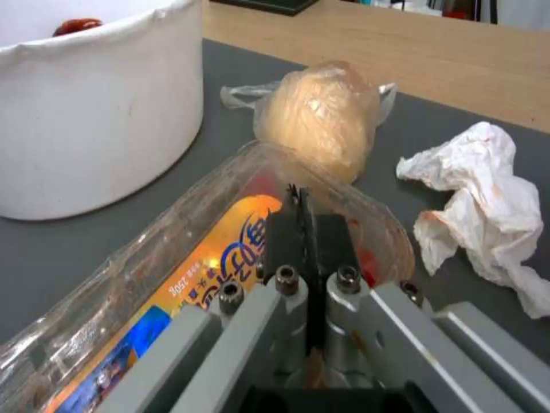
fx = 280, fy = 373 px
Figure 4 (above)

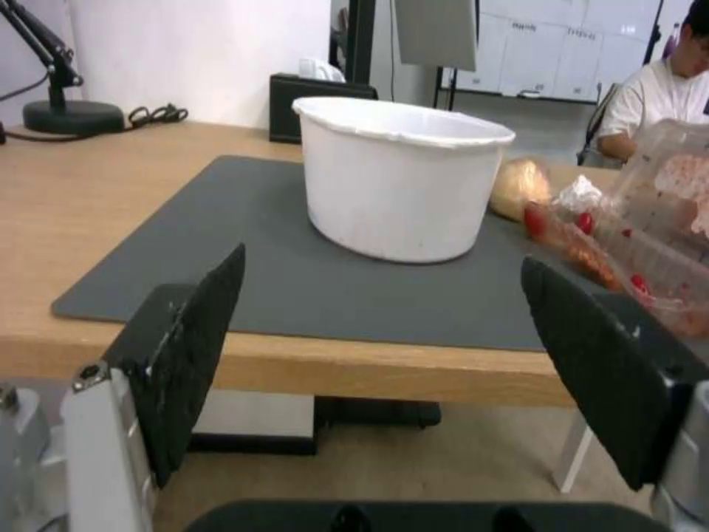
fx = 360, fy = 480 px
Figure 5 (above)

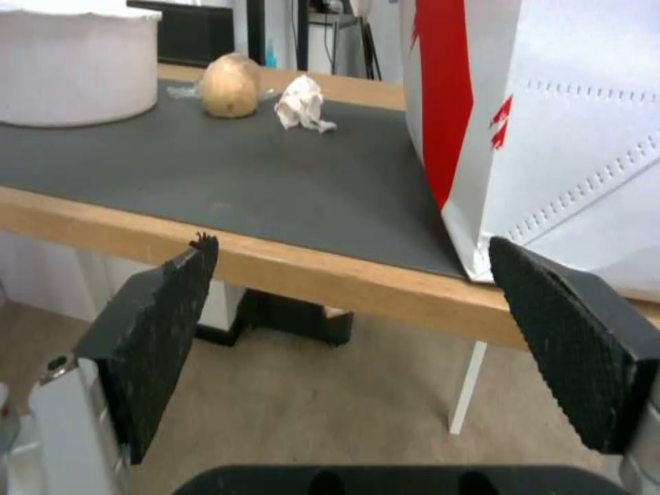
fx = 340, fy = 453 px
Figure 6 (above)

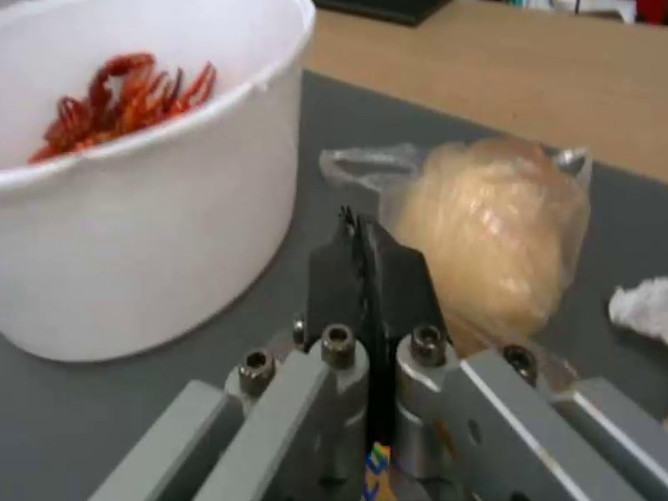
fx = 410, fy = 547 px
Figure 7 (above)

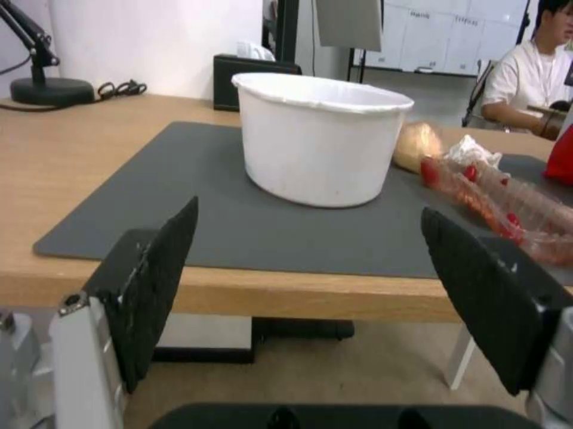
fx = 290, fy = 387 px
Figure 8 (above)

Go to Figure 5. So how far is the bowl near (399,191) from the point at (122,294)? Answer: 0.224 metres
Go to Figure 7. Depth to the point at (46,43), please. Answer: 0.281 metres
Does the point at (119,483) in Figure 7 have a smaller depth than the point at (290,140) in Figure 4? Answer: yes
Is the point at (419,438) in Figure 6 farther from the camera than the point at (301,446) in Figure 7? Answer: yes
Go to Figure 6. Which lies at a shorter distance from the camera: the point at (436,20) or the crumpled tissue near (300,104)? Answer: the point at (436,20)
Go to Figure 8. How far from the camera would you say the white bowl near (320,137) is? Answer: 0.302 metres
